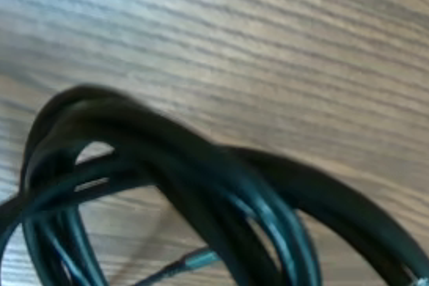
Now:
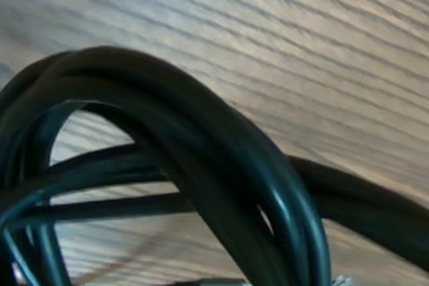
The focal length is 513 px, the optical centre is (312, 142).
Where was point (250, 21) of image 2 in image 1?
[197, 32]
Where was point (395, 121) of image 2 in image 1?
[345, 113]
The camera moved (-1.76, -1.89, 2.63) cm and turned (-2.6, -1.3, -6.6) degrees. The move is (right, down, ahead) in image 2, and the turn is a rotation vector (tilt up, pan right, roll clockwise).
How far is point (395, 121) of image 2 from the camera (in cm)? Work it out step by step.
Match in image 1: (345, 113)
Lens distortion: small
With the camera's turn undone = (345, 113) rotated by (2.6, 1.3, 6.6) degrees = (361, 94)
Parallax in x = 361 − 395 = -34 px
Pixels from centre = 361 − 312 = 49 px
Depth = (focal length × move right − pixels from centre × move ahead) / parallax = (513 × (-1.76) − 49 × 2.63) / (-34) = (-902.88 − 128.87) / (-34) = -1031.75 / (-34) = 30.3 cm
